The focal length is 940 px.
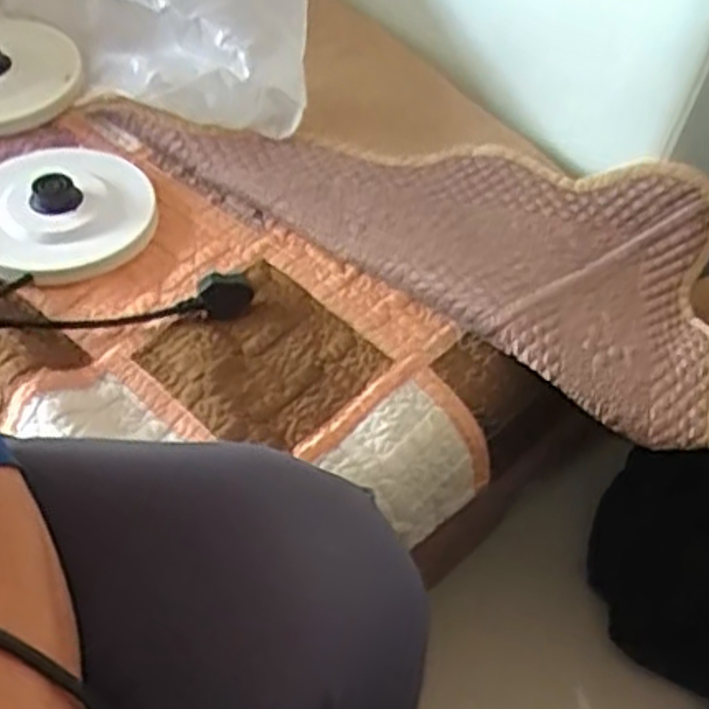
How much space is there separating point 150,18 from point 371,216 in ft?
0.71

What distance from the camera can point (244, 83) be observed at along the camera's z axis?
26.37 inches

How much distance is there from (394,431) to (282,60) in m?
0.27

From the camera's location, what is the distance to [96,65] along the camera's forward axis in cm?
73.0

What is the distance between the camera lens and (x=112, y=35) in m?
0.72

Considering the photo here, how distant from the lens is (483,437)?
0.62 metres

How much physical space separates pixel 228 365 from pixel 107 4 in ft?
0.98

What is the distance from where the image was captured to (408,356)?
61.5 centimetres

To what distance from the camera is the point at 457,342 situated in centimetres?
62.9

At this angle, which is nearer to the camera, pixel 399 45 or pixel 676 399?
pixel 676 399

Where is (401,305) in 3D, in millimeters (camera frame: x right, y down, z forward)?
(32, -33, 641)

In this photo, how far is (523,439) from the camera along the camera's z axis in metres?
0.66

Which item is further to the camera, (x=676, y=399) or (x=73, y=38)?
(x=73, y=38)

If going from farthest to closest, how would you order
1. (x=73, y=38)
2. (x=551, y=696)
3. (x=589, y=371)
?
(x=551, y=696)
(x=73, y=38)
(x=589, y=371)

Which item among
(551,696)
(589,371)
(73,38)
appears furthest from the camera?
(551,696)

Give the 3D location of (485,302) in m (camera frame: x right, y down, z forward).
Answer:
(0.086, -0.034, 0.611)

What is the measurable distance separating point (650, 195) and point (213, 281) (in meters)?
0.31

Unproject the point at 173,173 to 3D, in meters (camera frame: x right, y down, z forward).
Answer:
(-0.131, -0.132, 0.710)

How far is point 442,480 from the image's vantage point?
608 millimetres

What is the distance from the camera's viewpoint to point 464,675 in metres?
1.01

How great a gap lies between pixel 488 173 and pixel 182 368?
9.80 inches

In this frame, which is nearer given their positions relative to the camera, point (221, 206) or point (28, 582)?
point (28, 582)

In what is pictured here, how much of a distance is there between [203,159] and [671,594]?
48.7cm
